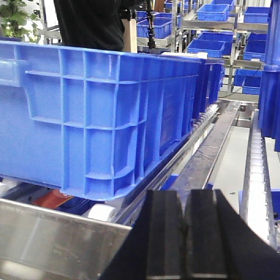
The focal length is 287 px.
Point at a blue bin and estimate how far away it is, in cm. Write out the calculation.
Pixel: (101, 111)
Edges: (93, 199), (107, 51)
Size in the image = √((107 - 93)² + (199 - 51)²) = 149 px
Physical size ≈ 16.0 cm
Depth = focal length × physical size / size in the image = 287 × 16.0 / 149 = 30.8 cm
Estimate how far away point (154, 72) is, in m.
0.369
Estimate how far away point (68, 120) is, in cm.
30.9
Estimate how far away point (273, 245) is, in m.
0.293
